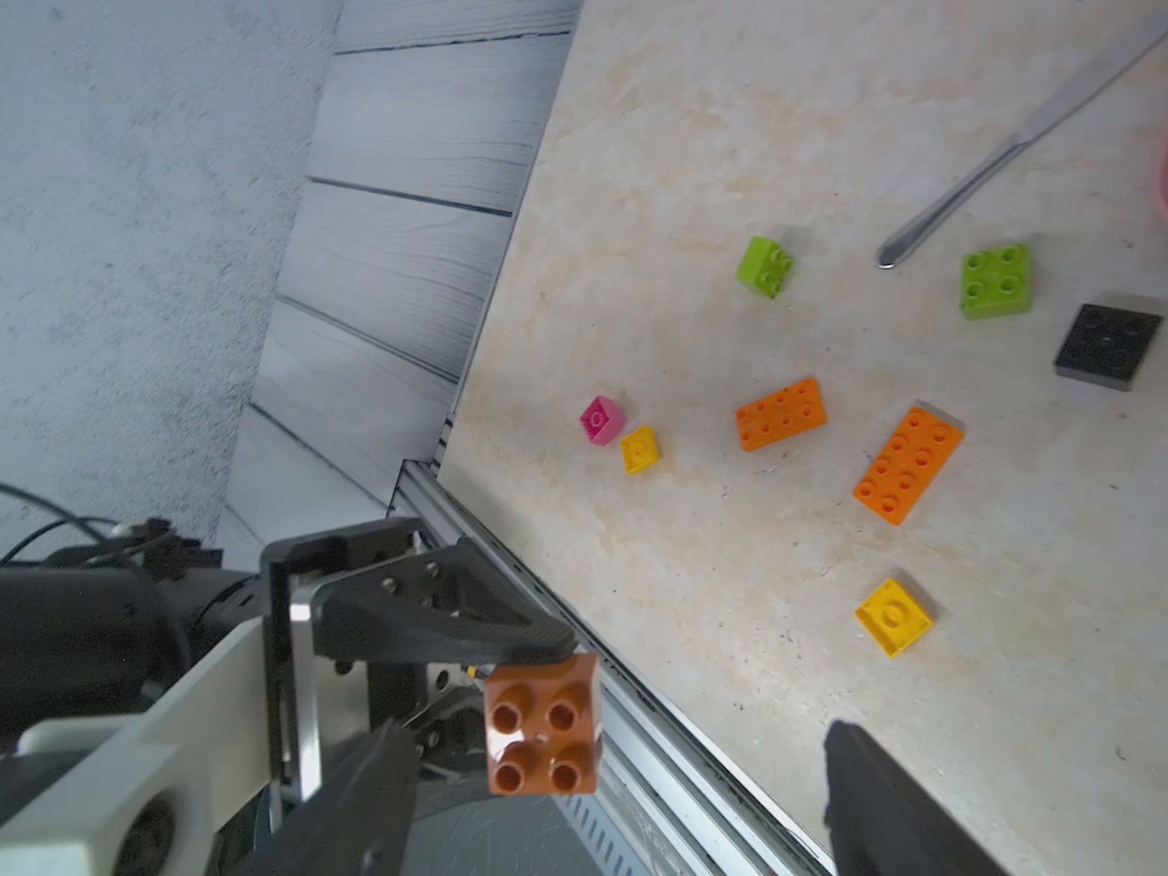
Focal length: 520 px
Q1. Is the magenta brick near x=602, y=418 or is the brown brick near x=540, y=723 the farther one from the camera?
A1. Farther: the magenta brick

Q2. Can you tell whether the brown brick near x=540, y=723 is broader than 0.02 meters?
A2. yes

